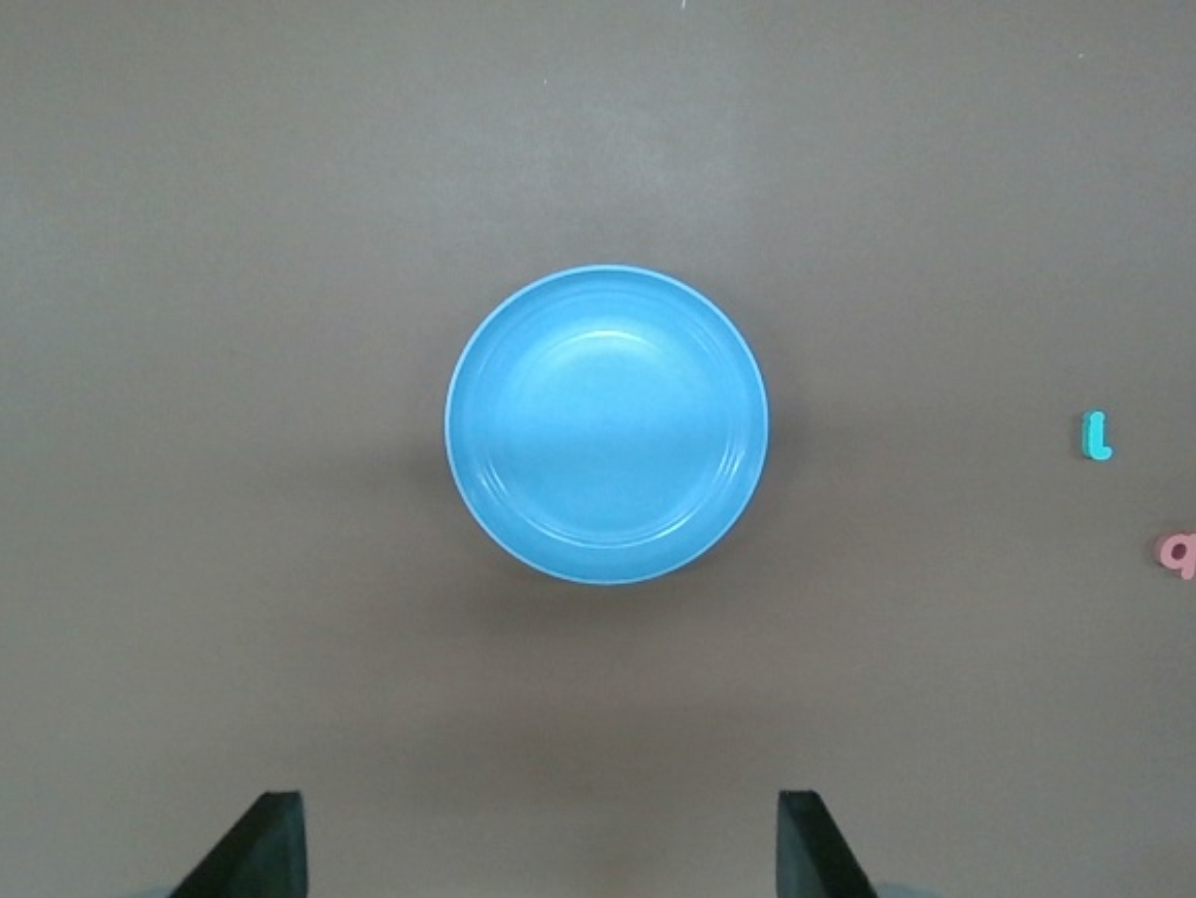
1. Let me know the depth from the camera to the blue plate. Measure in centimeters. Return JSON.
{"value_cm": 50.5}
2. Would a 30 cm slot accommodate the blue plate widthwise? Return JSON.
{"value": true}
